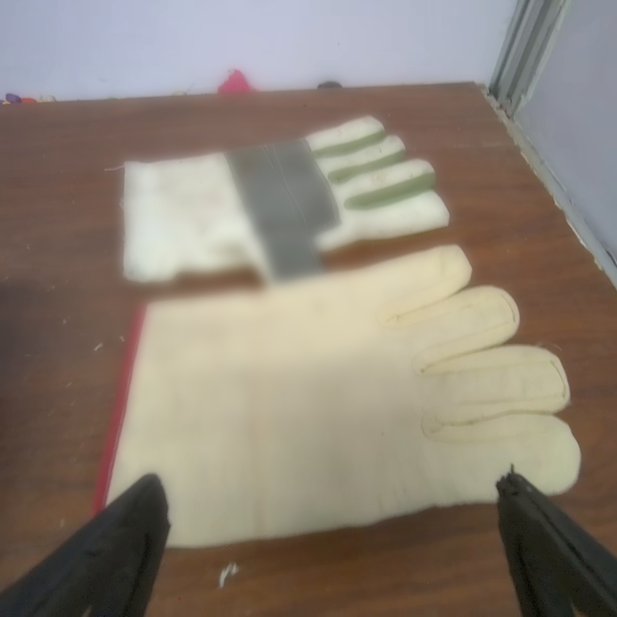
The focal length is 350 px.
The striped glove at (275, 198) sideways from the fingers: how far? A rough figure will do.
5 centimeters left
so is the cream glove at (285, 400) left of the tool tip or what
yes
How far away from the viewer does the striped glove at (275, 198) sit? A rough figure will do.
29 centimeters
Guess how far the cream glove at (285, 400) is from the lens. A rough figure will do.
19 centimeters
